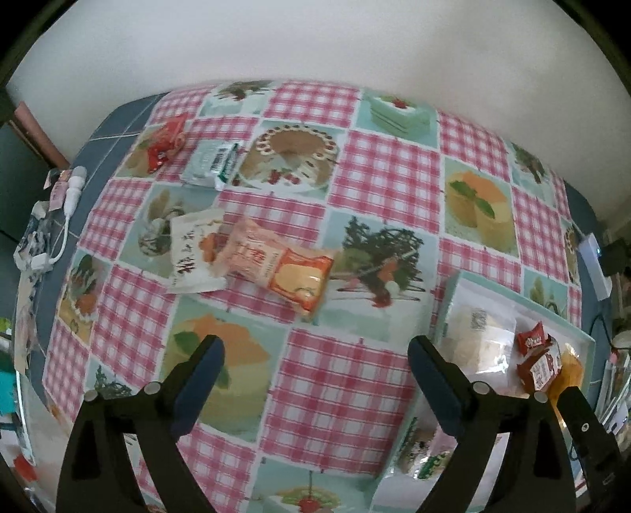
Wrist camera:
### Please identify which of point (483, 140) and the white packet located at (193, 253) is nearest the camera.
The white packet located at (193, 253).

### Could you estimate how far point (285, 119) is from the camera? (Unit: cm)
Around 27.4 centimetres.

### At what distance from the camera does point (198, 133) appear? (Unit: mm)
Around 283 millimetres.

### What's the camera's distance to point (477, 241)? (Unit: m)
Around 0.222 metres.

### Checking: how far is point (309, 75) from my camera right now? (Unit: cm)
Around 30.3 centimetres.

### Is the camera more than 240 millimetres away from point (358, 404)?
No.

